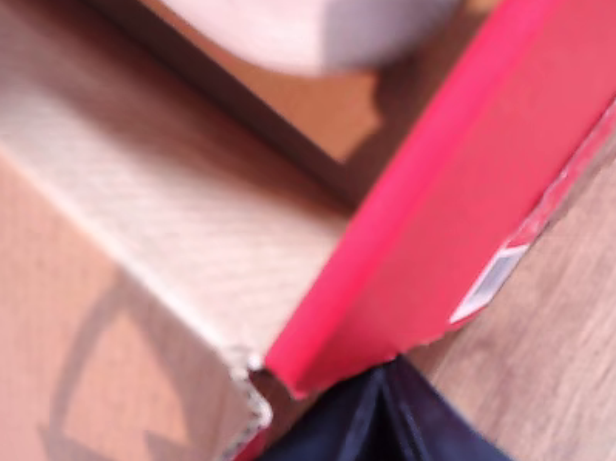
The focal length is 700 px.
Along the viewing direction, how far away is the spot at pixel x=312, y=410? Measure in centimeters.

10.5 cm.

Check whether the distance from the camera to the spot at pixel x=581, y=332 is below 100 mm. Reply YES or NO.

NO.

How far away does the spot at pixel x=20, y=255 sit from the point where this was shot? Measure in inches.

4.7 in.

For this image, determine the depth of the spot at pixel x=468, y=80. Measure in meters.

0.083 m.

